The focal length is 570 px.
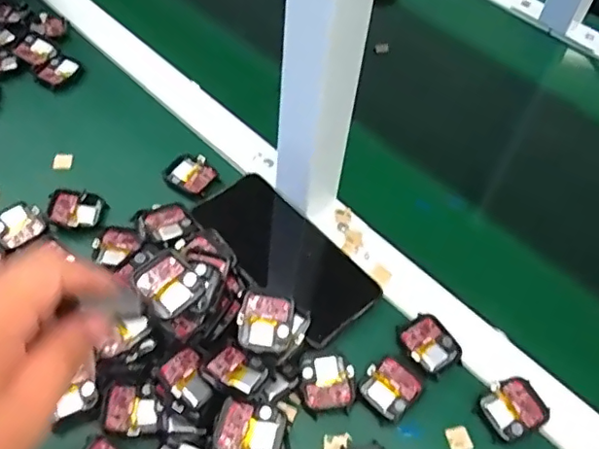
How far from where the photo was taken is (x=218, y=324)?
1.297 ft

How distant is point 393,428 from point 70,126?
0.458m

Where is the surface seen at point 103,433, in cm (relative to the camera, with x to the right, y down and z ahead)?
(-12.9, 13.8, 37.1)

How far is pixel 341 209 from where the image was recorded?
0.502m

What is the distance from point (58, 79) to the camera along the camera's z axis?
22.97 inches

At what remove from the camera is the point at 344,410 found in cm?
39.4

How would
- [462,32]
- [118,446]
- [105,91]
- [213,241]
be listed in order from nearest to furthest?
1. [118,446]
2. [213,241]
3. [105,91]
4. [462,32]

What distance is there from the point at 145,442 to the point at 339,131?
26.1 centimetres

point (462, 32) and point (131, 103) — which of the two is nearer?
point (131, 103)

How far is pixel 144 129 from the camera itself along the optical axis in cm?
66.2

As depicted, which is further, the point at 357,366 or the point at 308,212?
the point at 308,212

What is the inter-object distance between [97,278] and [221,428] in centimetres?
13.8

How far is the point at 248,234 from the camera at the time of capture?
2.265ft

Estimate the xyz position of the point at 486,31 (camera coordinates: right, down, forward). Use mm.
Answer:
(254, -262, 768)

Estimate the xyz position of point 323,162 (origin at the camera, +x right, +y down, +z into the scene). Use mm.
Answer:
(19, -49, 447)

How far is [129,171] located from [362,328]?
1.233 ft

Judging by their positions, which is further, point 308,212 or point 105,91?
point 105,91

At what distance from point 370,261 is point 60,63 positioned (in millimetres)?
390

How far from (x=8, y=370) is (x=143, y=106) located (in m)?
0.455

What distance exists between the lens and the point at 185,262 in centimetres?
38.3

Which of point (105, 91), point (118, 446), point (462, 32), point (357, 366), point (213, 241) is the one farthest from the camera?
point (462, 32)

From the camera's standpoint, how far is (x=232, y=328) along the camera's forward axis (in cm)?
39.9

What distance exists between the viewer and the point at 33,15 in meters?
0.634
